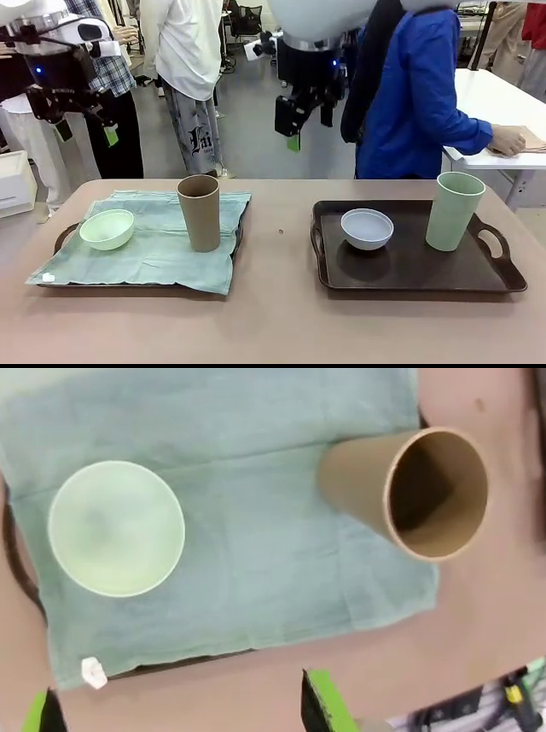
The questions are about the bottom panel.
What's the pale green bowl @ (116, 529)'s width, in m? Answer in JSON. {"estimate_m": 0.123}
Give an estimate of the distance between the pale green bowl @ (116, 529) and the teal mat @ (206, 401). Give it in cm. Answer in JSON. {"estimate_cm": 14.2}
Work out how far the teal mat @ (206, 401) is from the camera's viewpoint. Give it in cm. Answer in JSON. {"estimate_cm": 38.9}
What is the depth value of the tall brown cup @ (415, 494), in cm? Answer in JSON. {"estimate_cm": 36.4}
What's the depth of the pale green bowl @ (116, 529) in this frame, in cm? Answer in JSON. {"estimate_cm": 40.6}
